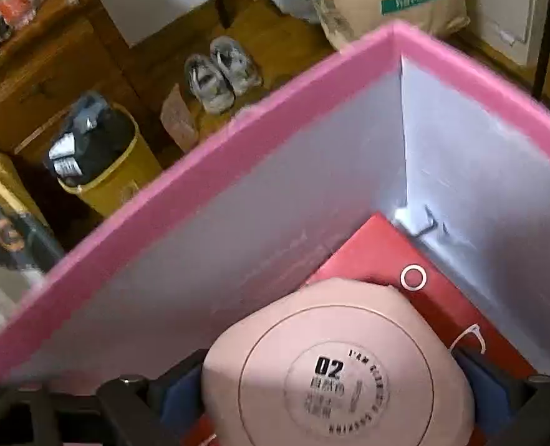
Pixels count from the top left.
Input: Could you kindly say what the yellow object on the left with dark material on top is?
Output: It looks like a yellow bin or bucket with a dark bag or cloth in it.
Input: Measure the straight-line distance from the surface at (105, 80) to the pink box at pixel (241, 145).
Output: 1.011 m
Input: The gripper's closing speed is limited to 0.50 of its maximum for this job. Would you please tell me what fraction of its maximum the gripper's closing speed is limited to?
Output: 0.50 of its maximum
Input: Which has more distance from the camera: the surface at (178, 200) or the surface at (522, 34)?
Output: the surface at (522, 34)
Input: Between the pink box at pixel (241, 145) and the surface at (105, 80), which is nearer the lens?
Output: the pink box at pixel (241, 145)
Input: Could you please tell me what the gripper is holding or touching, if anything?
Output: A rounded pink compact-like case
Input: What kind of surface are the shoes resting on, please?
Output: A wooden floor
